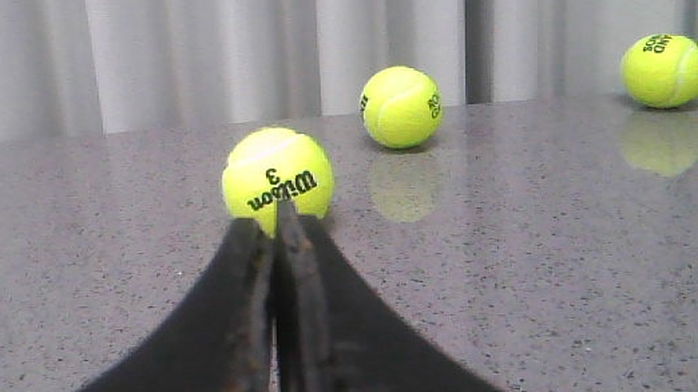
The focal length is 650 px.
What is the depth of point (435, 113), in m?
0.526
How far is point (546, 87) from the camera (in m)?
0.670
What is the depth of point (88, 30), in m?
0.658
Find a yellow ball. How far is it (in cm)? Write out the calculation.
Position in the image: (661, 64)
Edges: (659, 35), (659, 107)
Apparent span = 107 − 35 = 72 px
Real span ≈ 6.2 cm
Distance = focal length × real span ÷ apparent span = 650 × 6.2 ÷ 72 = 56.0 cm
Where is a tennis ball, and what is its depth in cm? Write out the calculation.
Position in the image: (399, 99)
Edges: (393, 67), (406, 145)
Apparent span = √((406 − 393)² + (145 − 67)²) = 79 px
Real span ≈ 6.4 cm
Distance = focal length × real span ÷ apparent span = 650 × 6.4 ÷ 79 = 52.7 cm
